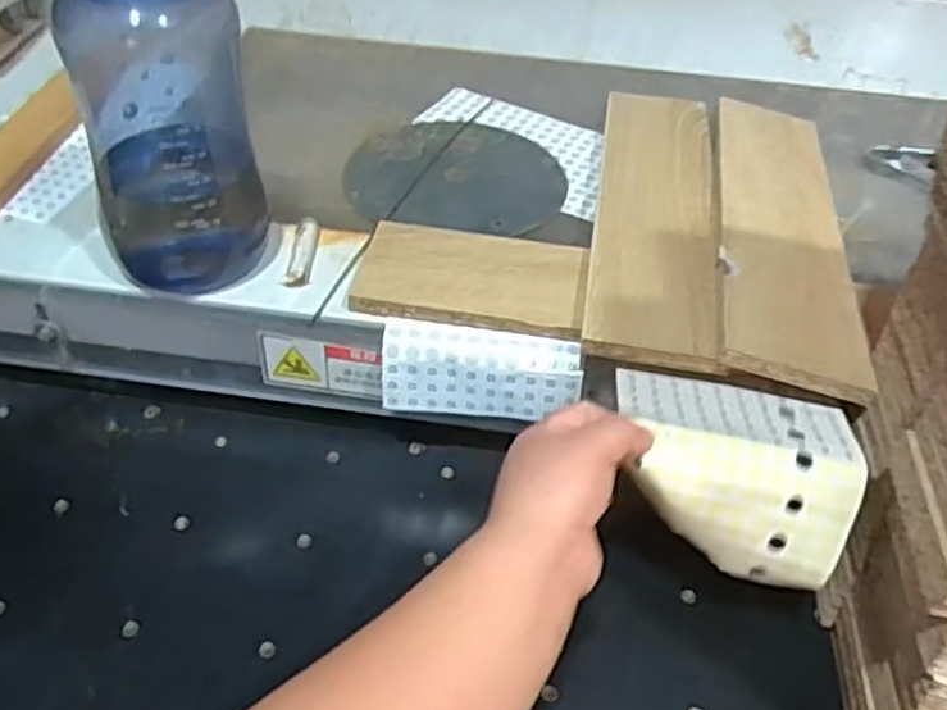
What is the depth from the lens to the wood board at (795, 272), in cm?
64.0
